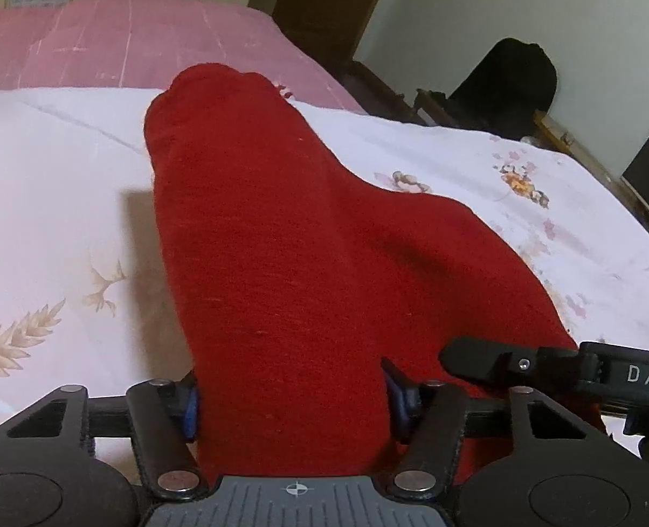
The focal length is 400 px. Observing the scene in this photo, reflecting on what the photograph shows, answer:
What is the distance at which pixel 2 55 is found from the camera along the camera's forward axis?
82.9 centimetres

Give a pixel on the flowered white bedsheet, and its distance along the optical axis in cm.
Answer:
[0,197], 20.9 cm

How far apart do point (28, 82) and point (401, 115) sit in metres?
2.547

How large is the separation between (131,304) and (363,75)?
3426 mm

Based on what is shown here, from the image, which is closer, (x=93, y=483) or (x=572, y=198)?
(x=93, y=483)

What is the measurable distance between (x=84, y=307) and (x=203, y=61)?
102.2 centimetres

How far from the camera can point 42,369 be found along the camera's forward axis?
0.507 feet

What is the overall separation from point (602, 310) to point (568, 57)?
2.062m

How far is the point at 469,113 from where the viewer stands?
7.094 ft

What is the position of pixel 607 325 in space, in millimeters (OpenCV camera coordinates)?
(331, 70, 382)

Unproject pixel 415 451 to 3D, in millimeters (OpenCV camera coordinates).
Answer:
(18, 37, 72)

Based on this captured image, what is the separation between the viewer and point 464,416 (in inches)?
3.38

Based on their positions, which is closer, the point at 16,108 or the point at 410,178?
the point at 16,108

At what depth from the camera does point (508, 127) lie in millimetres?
1976

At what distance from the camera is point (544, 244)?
44.3cm

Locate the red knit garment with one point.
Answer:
(276, 240)

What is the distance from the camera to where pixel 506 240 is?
0.410 metres

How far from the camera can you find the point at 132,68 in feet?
2.777

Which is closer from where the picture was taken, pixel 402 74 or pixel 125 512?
pixel 125 512
